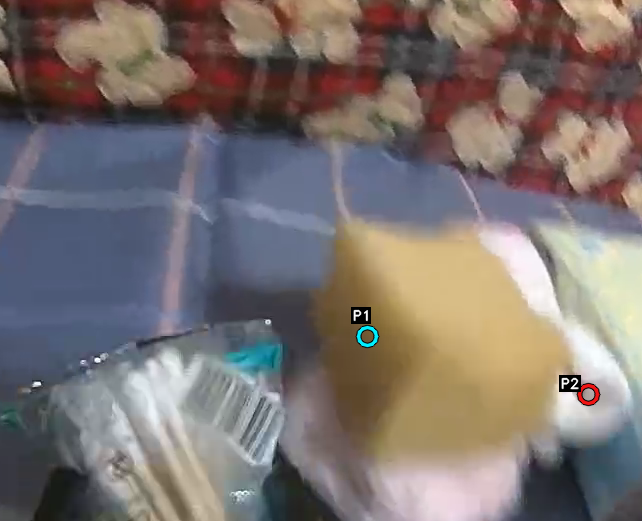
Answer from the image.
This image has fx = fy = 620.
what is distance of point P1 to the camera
Close to 158 mm.
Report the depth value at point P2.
Maybe 191 mm.
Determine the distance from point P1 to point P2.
Close to 89 mm.
